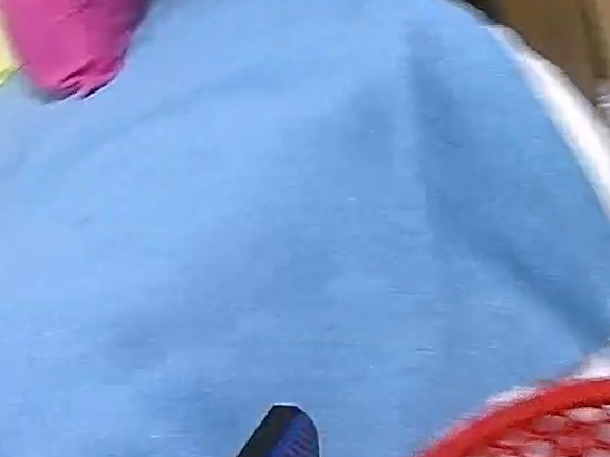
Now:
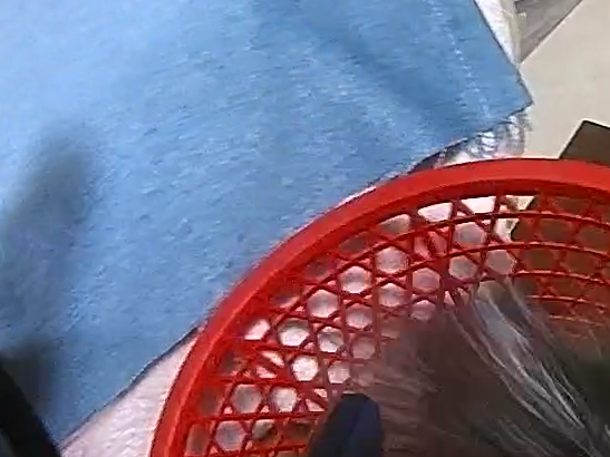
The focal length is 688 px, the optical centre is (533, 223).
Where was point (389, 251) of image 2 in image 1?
[538, 442]
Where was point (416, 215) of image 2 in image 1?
[564, 416]
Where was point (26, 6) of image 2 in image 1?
[175, 162]
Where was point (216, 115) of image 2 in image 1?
[394, 319]
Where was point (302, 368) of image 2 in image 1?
out of view
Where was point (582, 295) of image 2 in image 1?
out of view
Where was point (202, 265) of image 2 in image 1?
[374, 447]
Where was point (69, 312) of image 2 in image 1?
out of view
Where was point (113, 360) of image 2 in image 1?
out of view
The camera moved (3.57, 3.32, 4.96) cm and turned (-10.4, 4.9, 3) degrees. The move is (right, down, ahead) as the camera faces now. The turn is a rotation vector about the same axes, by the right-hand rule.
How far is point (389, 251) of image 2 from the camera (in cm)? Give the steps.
In image 1: (538, 442)
Lens distortion: too large to triangulate
Estimated depth ≈ 26.6 cm
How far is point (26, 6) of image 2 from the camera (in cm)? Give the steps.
In image 1: (175, 162)
Lens distortion: too large to triangulate
Estimated depth ≈ 30.1 cm
